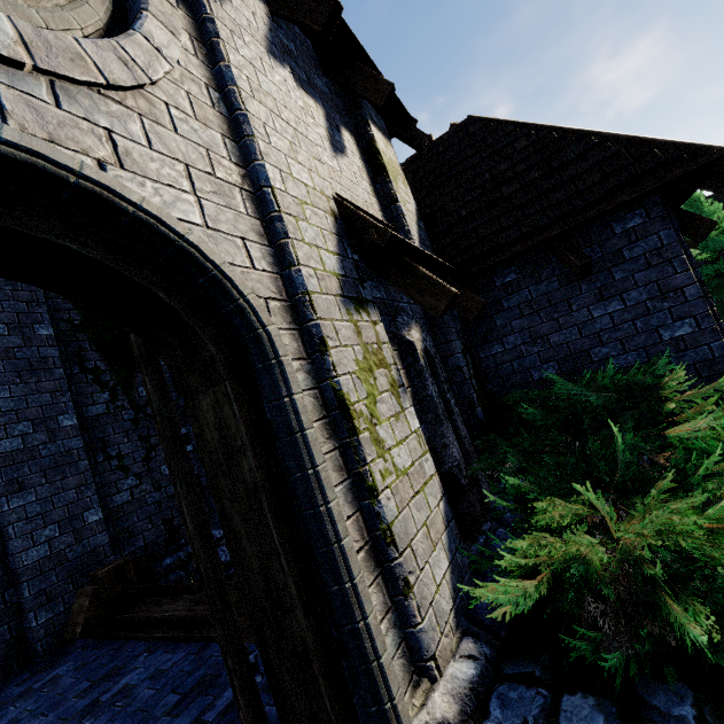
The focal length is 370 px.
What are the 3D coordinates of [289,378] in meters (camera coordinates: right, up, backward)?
(-0.36, -0.08, -1.83)

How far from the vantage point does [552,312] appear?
521cm

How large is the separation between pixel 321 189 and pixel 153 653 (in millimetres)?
4813

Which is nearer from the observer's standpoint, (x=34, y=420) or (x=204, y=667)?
(x=204, y=667)

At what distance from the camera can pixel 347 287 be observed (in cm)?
277

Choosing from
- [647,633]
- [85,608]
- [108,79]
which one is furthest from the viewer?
[85,608]

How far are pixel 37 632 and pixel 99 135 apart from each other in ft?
20.0

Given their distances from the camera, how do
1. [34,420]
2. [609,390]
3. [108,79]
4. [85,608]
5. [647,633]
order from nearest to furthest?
[108,79] < [647,633] < [609,390] < [85,608] < [34,420]

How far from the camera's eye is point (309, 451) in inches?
70.2

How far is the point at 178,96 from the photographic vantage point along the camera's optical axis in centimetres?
207

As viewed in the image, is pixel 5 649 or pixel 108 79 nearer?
pixel 108 79

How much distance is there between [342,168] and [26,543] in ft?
20.4

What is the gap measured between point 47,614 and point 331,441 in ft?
17.8

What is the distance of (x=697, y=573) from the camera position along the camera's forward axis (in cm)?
186

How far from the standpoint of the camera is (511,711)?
187cm

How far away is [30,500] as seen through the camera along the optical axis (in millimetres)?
4986

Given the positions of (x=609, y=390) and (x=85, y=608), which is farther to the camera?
(x=85, y=608)

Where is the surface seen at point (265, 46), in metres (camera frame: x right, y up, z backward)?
(-0.80, 2.63, -3.06)

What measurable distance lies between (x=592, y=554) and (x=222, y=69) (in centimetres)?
375

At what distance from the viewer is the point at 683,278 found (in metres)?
4.50

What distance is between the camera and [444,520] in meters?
2.79

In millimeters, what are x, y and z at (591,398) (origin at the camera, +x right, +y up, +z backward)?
(2241, -358, -3576)

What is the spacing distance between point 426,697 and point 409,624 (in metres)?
0.35
